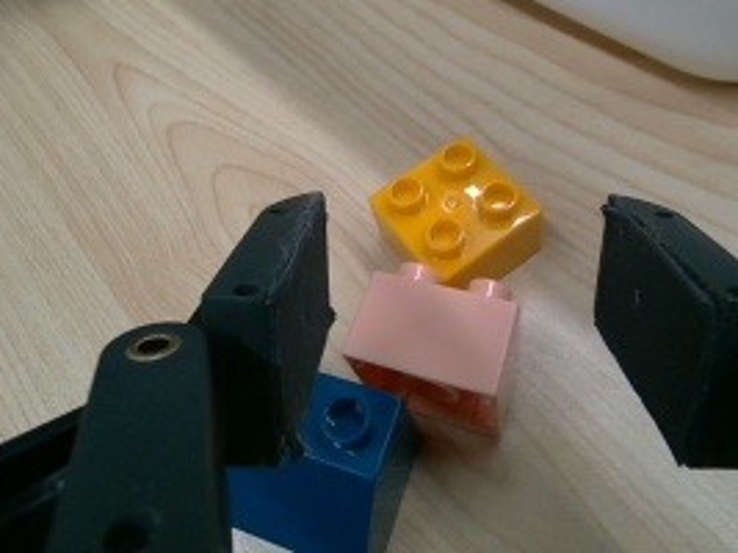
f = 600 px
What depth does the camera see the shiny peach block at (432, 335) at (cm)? 11.8
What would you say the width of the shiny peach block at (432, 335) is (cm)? 3.2
